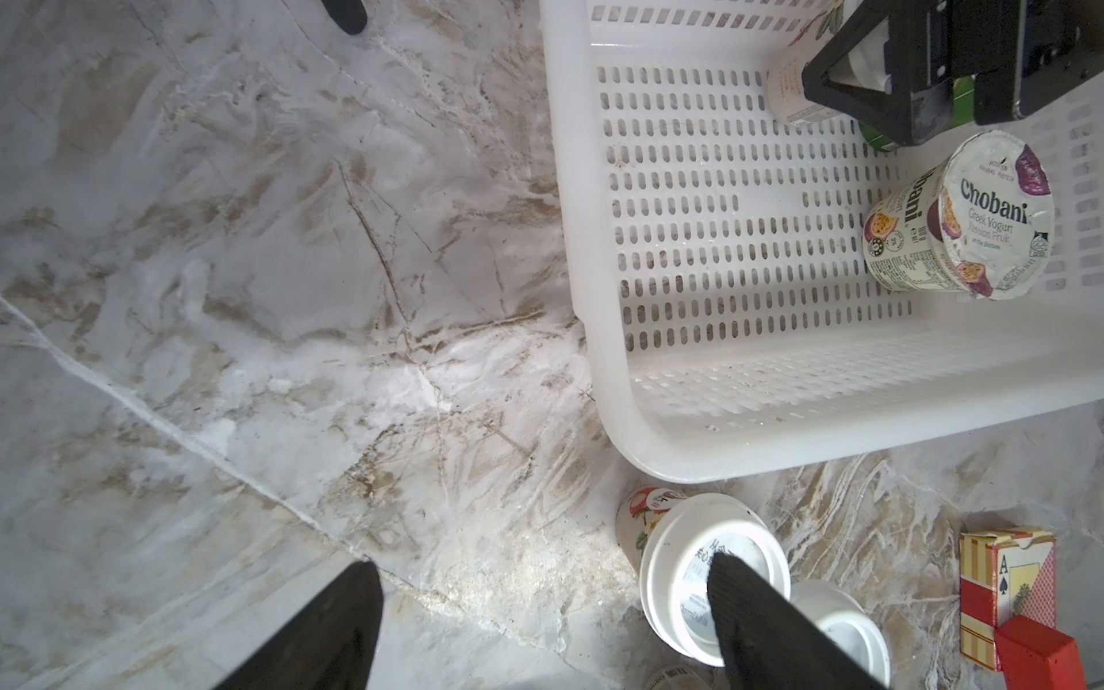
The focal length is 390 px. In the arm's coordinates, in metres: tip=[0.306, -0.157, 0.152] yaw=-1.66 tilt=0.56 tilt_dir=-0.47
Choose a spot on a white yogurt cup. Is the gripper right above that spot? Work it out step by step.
White yogurt cup: at (825, 605)
Going straight down, the gripper lands at: (494, 459)
Error right in the image ≈ 0.154 m
Error up in the image ≈ -0.060 m
Image right, in the arm's axes = (cos(yaw), sin(yaw)) = (cos(-1.66), sin(-1.66)) = (-0.089, -0.996)
Image up, in the arm's axes = (-sin(yaw), cos(yaw)) = (0.996, -0.089)
Move = error right * image right + error up * image up = 0.154 * (-0.089, -0.996) + (-0.060) * (0.996, -0.089) = (-0.073, -0.148) m
Goal = tip + move = (0.306, -0.157) + (-0.073, -0.148) = (0.233, -0.305) m
Length of the move = sqrt((-0.073)^2 + (-0.148)^2) = 0.165 m
Lined up (within 0.02 m)? 0.165 >= 0.02, so no
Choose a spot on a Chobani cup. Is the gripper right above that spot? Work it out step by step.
Chobani cup: at (960, 233)
Going straight down, the gripper lands at: (494, 459)
Error right in the image ≈ 0.259 m
Error up in the image ≈ 0.121 m
Image right, in the arm's axes = (cos(yaw), sin(yaw)) = (cos(-1.66), sin(-1.66)) = (-0.089, -0.996)
Image up, in the arm's axes = (-sin(yaw), cos(yaw)) = (0.996, -0.089)
Move = error right * image right + error up * image up = 0.259 * (-0.089, -0.996) + 0.121 * (0.996, -0.089) = (0.097, -0.269) m
Goal = tip + move = (0.306, -0.157) + (0.097, -0.269) = (0.403, -0.426) m
Length of the move = sqrt(0.097^2 + (-0.269)^2) = 0.286 m
Lined up (within 0.02 m)? 0.286 >= 0.02, so no
